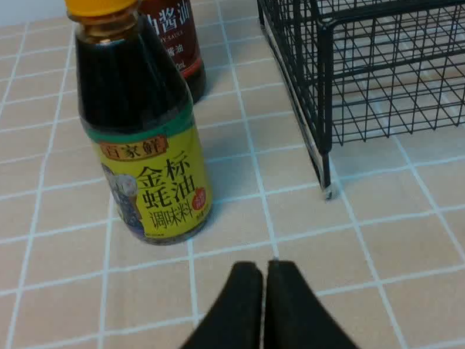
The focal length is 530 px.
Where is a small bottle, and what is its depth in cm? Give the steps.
Position in the image: (134, 94)
Endpoints: (79, 105), (186, 82)
Size in the image = √((186 - 79)² + (105 - 82)²) = 109 px
Actual size ≈ 5.0 cm
Distance = focal length · actual size / size in the image = 530 · 5.0 / 109 = 24.3 cm
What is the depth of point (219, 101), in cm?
40.8
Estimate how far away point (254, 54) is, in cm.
45.5
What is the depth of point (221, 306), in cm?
9.3
